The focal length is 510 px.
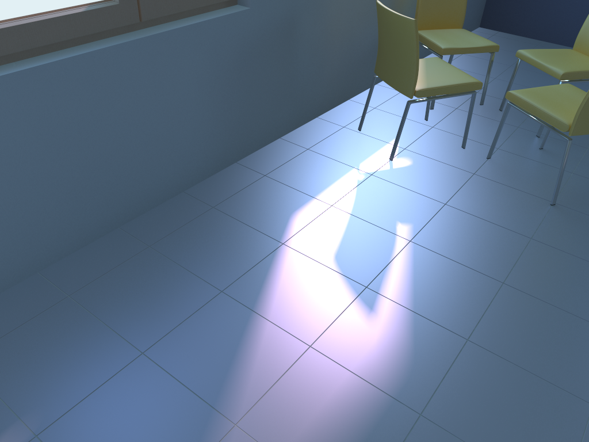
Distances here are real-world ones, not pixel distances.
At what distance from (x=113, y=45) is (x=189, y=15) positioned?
1.42ft

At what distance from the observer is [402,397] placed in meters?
1.50

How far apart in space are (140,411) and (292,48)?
1842 mm

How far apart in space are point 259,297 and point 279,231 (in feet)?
1.29

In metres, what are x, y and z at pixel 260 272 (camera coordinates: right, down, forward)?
(-0.13, 0.19, 1.90)

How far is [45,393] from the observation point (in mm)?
1453

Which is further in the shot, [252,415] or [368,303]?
[368,303]

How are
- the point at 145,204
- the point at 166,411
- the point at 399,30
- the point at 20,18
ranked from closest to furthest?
1. the point at 166,411
2. the point at 20,18
3. the point at 145,204
4. the point at 399,30

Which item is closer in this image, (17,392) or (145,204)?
(17,392)

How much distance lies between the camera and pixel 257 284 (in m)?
1.85

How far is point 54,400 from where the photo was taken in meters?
1.44

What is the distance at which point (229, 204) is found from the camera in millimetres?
2251

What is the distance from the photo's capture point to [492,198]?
7.83ft

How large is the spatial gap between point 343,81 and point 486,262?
5.07 feet

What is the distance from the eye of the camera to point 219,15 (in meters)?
2.09

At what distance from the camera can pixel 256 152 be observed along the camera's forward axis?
8.66 feet

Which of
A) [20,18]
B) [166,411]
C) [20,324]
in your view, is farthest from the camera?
[20,324]

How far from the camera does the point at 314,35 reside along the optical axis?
2.66 metres

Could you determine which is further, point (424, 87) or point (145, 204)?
point (424, 87)

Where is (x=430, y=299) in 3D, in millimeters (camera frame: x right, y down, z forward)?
(488, 282, 1830)

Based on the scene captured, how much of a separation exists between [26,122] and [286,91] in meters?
1.38

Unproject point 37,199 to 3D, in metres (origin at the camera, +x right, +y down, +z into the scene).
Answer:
(-0.87, -0.07, 1.73)

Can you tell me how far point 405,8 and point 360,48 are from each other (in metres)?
0.55
